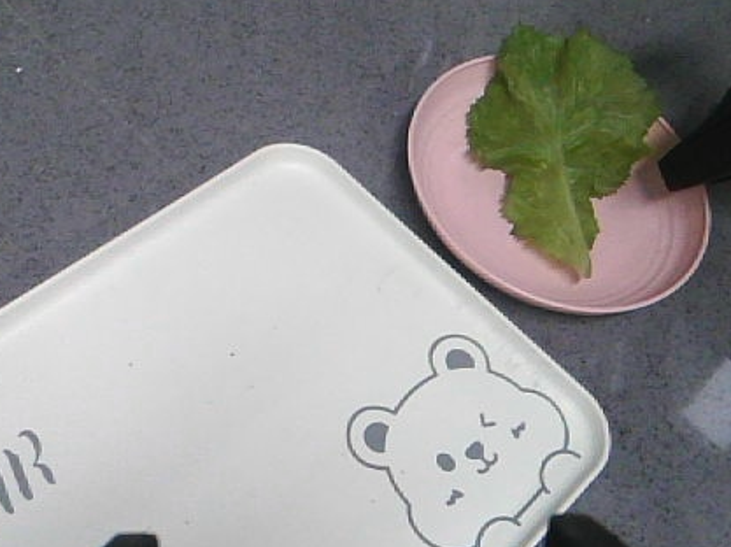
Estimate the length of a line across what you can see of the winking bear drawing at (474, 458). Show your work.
Real size ≈ 8.7 cm
Opposite edges: (406, 395), (528, 508)
Size in the image = √((528 - 406)² + (508 - 395)²) = 166 px
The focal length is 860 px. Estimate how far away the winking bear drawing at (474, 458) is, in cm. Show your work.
Depth = focal length · real size / size in the image = 860 · 8.7 / 166 = 45.1 cm
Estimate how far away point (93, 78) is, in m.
0.53
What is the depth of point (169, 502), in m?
0.41
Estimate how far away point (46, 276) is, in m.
0.46
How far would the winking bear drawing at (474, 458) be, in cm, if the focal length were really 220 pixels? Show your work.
Depth = focal length · real size / size in the image = 220 · 8.7 / 166 = 11.5 cm
